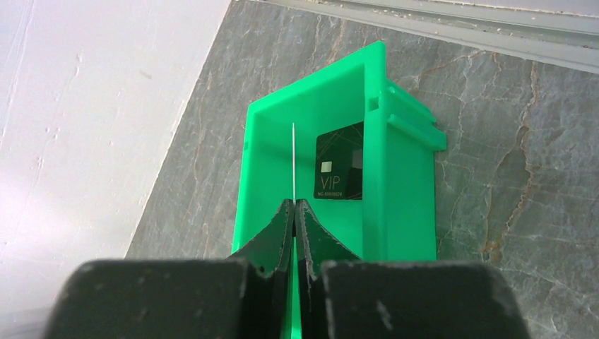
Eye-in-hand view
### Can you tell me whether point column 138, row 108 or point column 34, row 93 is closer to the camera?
It looks like point column 34, row 93 is nearer.

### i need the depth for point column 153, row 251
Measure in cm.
54.0 centimeters or so.

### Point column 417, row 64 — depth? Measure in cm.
Approximately 22.5 centimeters.

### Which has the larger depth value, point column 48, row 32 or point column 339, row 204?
Point column 48, row 32 is the farther one.

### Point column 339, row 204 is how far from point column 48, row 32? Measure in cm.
I get 47.6 centimeters.

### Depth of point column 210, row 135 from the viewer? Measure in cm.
46.3 centimeters.

